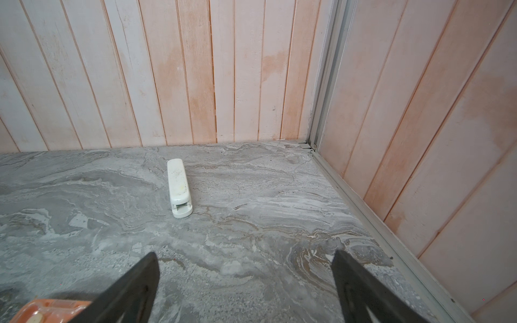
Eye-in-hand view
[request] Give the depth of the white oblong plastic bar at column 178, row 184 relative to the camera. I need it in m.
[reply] It's roughly 0.286 m from the lens.
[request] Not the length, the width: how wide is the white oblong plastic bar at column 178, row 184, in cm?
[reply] About 2.8 cm.
